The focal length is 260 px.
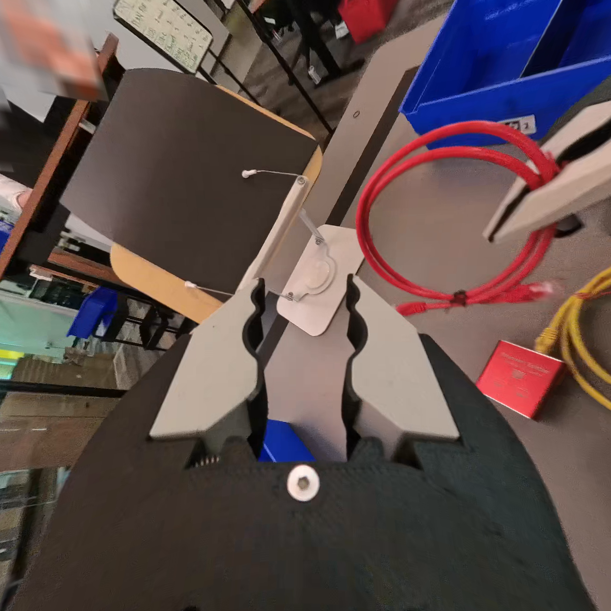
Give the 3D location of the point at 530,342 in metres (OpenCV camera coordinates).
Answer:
(0.252, 0.041, 0.287)

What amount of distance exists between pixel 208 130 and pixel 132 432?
0.467 metres

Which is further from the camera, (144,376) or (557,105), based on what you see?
(557,105)

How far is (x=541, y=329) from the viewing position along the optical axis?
285mm

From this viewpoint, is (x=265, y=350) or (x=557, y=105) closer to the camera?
(x=557, y=105)

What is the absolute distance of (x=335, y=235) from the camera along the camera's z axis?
544mm

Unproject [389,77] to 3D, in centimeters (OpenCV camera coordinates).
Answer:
(19.7, -53.5, 60.1)

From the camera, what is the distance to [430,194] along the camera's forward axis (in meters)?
0.431

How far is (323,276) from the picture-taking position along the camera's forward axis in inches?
20.42

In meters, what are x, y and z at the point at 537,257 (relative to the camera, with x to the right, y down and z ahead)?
(0.158, -0.033, 0.175)

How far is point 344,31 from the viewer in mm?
2201

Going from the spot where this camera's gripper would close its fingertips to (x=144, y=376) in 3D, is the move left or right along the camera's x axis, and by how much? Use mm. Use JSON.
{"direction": "left", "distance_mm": 48}

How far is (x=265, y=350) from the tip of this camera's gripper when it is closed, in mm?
452

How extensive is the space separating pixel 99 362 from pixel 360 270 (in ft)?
14.241

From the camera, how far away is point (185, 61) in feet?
3.734

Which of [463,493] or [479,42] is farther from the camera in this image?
[479,42]

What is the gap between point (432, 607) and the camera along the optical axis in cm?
3.6

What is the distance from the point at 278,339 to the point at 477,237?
15.78 inches

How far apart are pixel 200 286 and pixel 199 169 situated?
18.2cm

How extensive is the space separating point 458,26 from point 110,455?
0.653 m

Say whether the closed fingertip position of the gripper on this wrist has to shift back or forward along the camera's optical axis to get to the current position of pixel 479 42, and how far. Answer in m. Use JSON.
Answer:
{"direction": "forward", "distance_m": 0.279}

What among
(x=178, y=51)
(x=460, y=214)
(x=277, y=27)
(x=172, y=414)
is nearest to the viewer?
(x=172, y=414)

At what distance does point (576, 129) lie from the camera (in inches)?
6.21

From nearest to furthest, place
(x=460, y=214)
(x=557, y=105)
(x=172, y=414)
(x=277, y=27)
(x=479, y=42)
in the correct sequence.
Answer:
(x=172, y=414), (x=557, y=105), (x=460, y=214), (x=479, y=42), (x=277, y=27)

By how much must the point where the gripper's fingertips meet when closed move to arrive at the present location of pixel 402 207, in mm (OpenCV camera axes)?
(174, -161, 309)

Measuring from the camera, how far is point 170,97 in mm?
411

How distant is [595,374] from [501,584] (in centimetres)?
32.9
